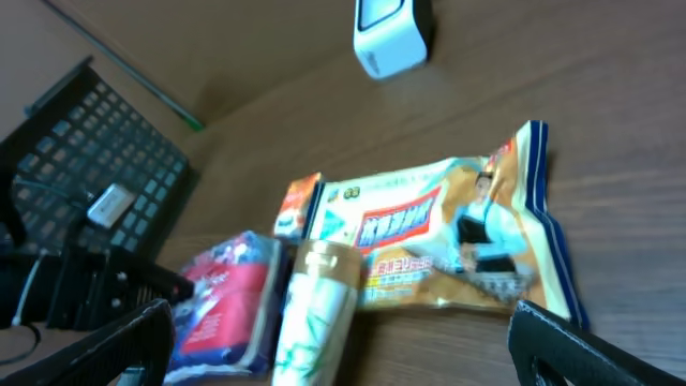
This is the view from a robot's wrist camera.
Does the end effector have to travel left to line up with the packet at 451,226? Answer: No
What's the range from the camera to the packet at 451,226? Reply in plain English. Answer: In camera coordinates, the packet at 451,226 has a depth of 213 mm.
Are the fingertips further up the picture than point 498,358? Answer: Yes.
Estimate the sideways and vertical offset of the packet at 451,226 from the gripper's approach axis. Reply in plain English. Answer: To center the packet at 451,226 on the tool axis, the gripper moves 68 mm to the right and 37 mm down.
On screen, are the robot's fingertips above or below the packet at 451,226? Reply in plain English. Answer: In the image, the robot's fingertips are below the packet at 451,226.
